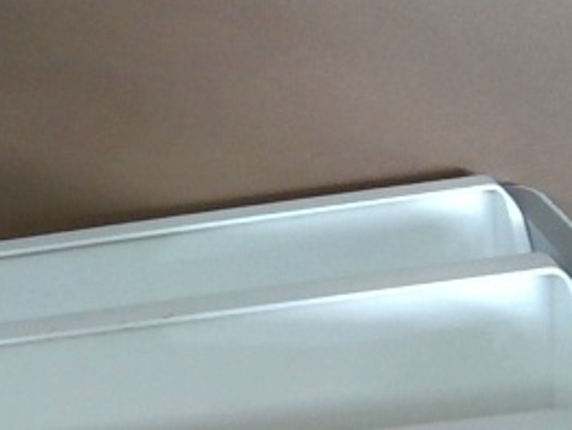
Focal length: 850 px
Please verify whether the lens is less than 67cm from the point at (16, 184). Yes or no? yes
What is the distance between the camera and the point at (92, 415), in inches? About 9.7in from the camera.
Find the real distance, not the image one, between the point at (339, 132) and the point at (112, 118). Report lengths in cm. Approximately 8.2cm.
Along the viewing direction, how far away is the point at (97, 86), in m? I'd say 0.295m.
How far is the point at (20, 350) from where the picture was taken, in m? It's roughly 0.241m from the lens.
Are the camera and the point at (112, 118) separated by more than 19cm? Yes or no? yes
